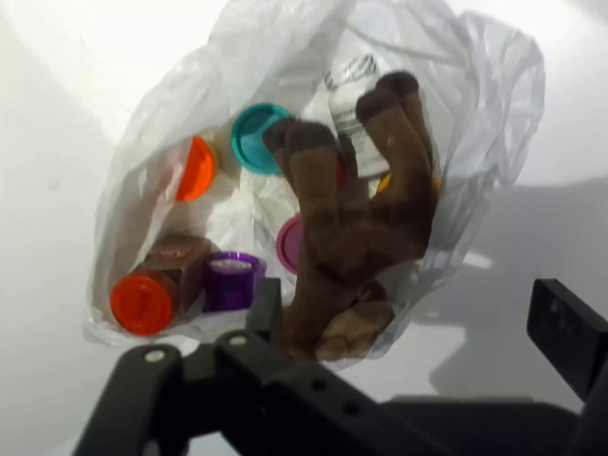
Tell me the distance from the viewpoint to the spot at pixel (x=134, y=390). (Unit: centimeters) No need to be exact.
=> ~10 centimeters
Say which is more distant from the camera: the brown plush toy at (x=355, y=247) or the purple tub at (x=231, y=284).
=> the purple tub
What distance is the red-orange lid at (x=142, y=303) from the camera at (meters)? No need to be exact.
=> ~0.32 meters
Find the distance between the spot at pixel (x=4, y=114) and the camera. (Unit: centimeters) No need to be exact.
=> ~40 centimeters
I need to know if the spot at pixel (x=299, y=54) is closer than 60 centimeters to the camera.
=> yes
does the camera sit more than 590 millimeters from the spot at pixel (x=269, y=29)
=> no
